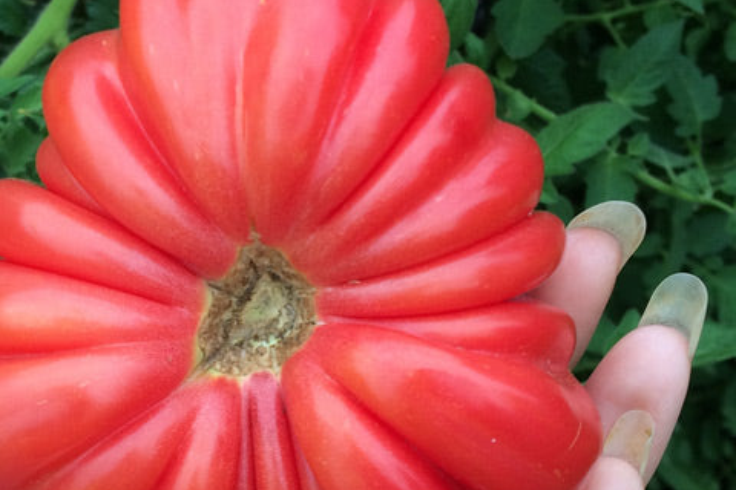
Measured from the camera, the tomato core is 10.6 inches away.
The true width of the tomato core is 0.7 inches.
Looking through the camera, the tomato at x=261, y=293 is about 10.7 inches away.
